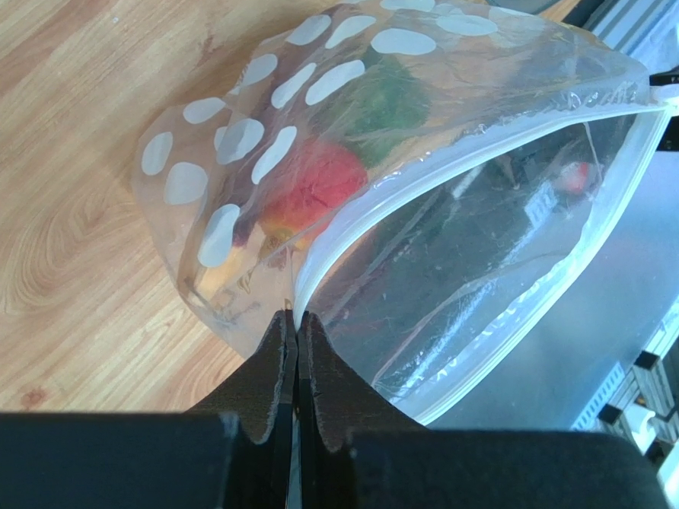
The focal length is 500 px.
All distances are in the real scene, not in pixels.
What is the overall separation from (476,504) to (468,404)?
1.972 feet

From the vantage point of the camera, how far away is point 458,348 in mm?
190

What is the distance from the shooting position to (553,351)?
26.44 inches

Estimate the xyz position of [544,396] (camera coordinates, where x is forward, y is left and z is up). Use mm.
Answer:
(686, -276, -193)

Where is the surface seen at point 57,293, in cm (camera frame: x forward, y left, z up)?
(30.9, 18.5, -2.5)

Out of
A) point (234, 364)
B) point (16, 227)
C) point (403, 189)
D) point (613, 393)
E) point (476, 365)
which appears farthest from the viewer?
point (613, 393)

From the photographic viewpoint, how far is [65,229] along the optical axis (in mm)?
303

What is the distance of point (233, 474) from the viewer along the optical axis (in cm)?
3.4

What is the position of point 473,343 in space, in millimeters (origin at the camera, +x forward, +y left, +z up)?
(191, -50, -34)

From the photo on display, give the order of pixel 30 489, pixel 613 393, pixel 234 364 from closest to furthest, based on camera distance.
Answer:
1. pixel 30 489
2. pixel 234 364
3. pixel 613 393

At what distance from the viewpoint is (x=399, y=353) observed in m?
0.187

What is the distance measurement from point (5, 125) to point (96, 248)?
90 millimetres

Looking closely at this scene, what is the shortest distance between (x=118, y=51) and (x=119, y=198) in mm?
92

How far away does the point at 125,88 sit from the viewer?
307mm

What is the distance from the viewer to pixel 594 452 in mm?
33

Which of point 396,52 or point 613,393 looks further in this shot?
point 613,393

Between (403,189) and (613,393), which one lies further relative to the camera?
(613,393)

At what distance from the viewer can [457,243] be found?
209mm

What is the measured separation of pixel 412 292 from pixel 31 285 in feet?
0.805

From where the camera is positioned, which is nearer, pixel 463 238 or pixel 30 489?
pixel 30 489

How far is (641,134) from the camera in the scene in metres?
0.205

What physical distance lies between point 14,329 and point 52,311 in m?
0.025

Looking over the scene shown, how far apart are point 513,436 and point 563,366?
2.423 feet
